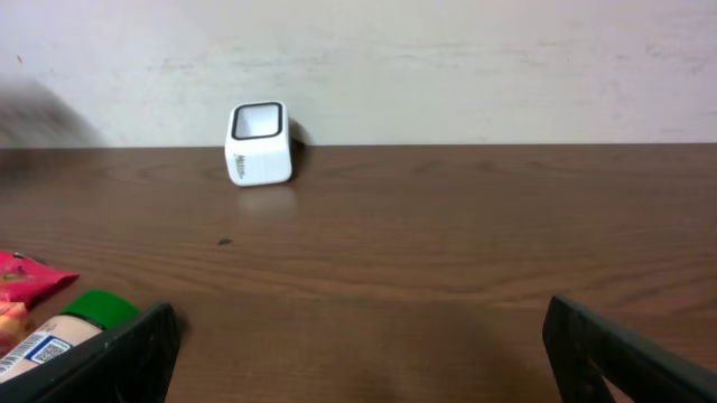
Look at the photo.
(1) Determine if the red sachet seen at (30, 280) is positioned left of the end effector.
Solution: yes
(2) If we only count the gripper's forward direction, how far is the red sachet seen at (30, 280) from the fingertips? In centimeters, please. Roughly is fine. Number only.
Solution: 21
